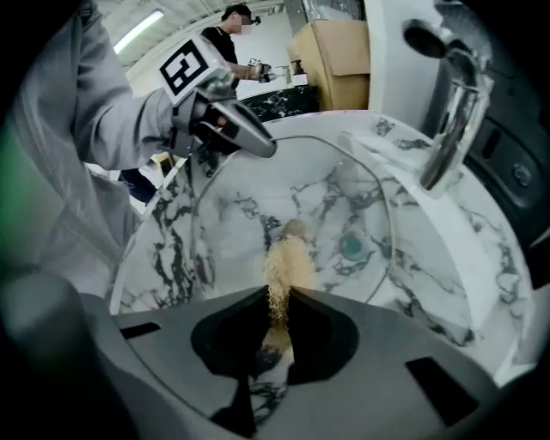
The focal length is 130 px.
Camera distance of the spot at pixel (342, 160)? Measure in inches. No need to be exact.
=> 11 inches
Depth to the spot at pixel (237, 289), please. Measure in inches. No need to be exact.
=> 9 inches
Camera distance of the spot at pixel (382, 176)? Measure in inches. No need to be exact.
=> 6 inches
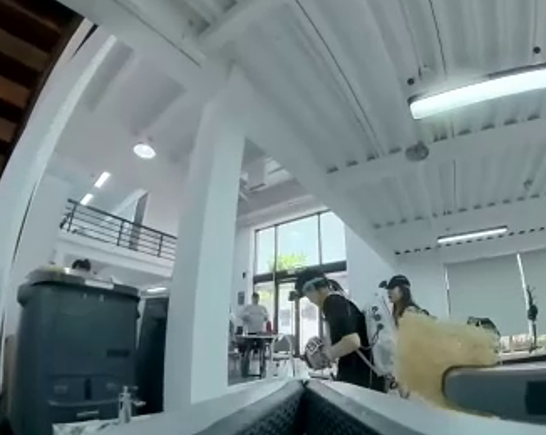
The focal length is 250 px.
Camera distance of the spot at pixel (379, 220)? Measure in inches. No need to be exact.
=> 162 inches
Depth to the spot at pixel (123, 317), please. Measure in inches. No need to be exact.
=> 46 inches
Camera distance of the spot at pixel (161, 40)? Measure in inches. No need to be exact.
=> 57 inches
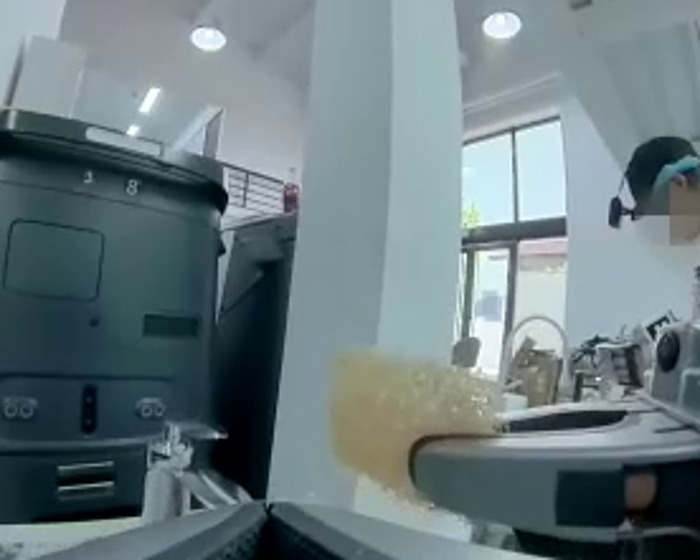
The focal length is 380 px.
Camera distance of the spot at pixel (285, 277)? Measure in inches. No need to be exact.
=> 41 inches
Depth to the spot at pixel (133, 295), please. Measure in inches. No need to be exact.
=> 25 inches
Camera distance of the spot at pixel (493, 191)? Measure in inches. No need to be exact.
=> 213 inches
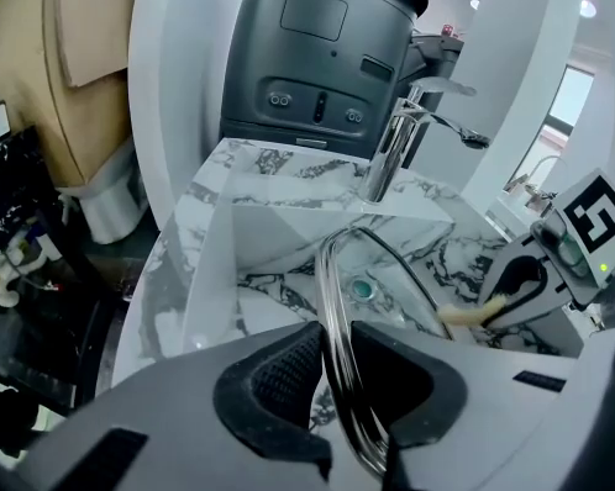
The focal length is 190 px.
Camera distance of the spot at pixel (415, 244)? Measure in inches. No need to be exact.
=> 13 inches
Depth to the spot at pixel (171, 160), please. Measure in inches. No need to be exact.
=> 19 inches
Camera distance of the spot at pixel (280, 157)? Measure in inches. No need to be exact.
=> 10 inches
